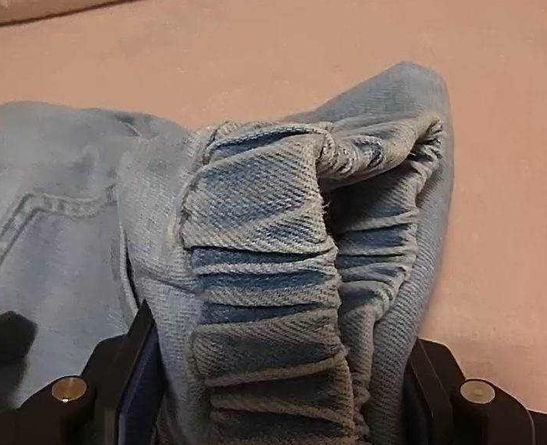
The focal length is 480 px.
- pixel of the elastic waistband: <275, 267>
